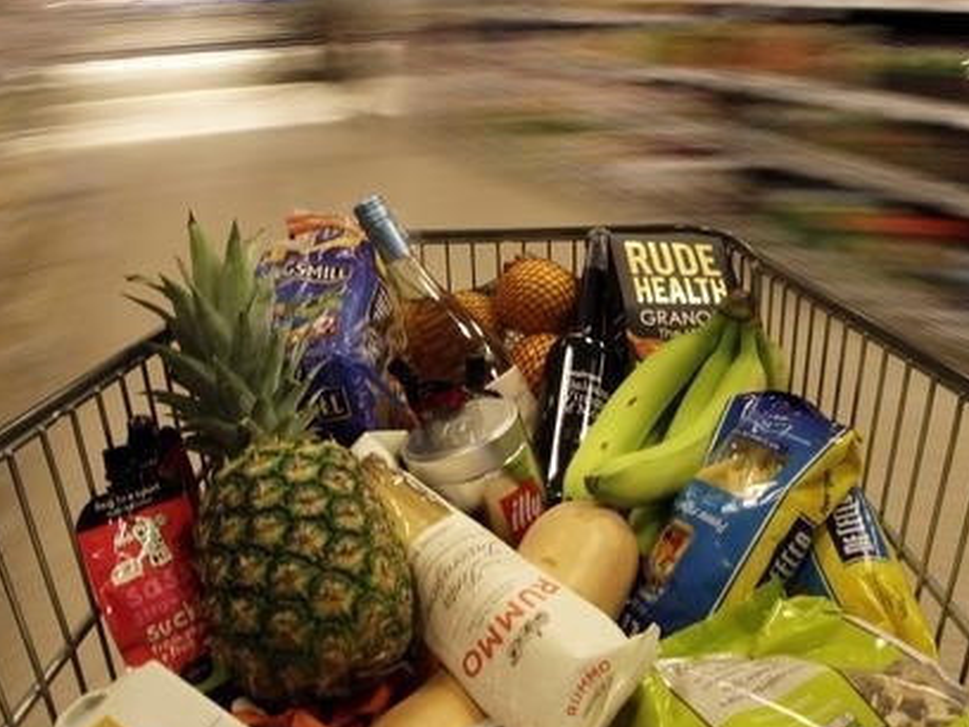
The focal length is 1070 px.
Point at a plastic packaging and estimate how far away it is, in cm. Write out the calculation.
Pixel: (509, 621)
Edge pixels: (355, 447), (606, 723)
Size in pixels = √((606 − 355)² + (723 − 447)²) = 373 px
True size ≈ 20.0 cm
Distance from the camera = focal length × true size ÷ size in pixels = 1070 × 20.0 ÷ 373 = 57.4 cm
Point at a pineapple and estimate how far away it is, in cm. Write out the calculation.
Pixel: (274, 497)
Edge pixels: (193, 222), (340, 692)
Size in pixels = √((340 − 193)² + (692 − 222)²) = 492 px
True size ≈ 28.1 cm
Distance from the camera = focal length × true size ÷ size in pixels = 1070 × 28.1 ÷ 492 = 61.1 cm
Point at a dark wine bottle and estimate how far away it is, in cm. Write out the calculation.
Pixel: (583, 364)
Edge pixels: (549, 497), (611, 236)
Size in pixels = √((611 − 549)² + (497 − 236)²) = 268 px
True size ≈ 22.3 cm
Distance from the camera = focal length × true size ÷ size in pixels = 1070 × 22.3 ÷ 268 = 89.0 cm
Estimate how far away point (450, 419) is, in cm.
74.5
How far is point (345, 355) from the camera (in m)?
0.839
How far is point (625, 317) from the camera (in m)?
0.942
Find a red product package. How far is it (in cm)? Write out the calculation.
Pixel: (146, 564)
Edge pixels: (119, 447), (172, 671)
Size in pixels = √((172 − 119)² + (671 − 447)²) = 230 px
True size ≈ 13.6 cm
Distance from the camera = focal length × true size ÷ size in pixels = 1070 × 13.6 ÷ 230 = 63.3 cm
